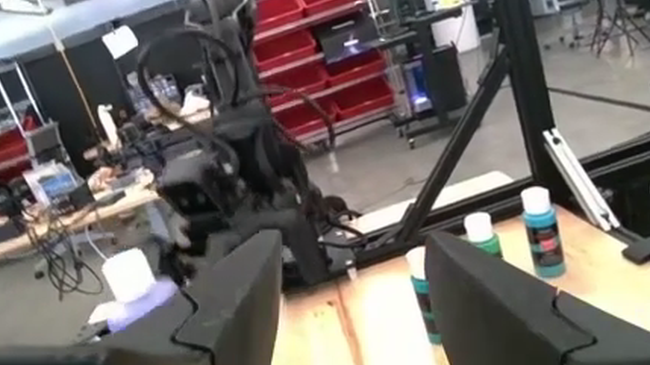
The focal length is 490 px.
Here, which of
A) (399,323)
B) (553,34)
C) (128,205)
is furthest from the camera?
(553,34)

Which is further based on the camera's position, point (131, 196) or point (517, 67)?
point (131, 196)

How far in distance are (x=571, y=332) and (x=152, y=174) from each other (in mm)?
2241

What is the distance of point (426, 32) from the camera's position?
382.3 centimetres

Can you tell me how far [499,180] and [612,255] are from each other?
293 mm

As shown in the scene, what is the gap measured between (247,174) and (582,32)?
18.451 ft

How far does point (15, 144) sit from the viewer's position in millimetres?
4175

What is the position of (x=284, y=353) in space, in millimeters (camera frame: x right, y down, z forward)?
(-48, 199, 575)

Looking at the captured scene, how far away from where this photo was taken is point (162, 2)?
457.4cm

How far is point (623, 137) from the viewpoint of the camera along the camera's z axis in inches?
114.91

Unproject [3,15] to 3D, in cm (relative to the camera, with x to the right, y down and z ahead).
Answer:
(-293.0, -151.9, 431.8)

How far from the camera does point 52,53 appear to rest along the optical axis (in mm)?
4304

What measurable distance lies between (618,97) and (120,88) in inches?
160.33

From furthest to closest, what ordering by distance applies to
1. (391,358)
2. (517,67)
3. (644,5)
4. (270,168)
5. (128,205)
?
(644,5), (128,205), (517,67), (391,358), (270,168)

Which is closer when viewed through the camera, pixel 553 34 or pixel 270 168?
pixel 270 168

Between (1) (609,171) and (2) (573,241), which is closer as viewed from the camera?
(2) (573,241)

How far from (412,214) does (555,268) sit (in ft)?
0.668

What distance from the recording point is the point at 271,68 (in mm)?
4238

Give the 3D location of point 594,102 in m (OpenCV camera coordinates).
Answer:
(1.979, -0.592, 3.627)

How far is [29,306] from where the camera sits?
130.11 inches

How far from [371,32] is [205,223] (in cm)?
405.8

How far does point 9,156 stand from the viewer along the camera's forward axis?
4.116 meters

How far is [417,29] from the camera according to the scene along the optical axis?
3.784 m
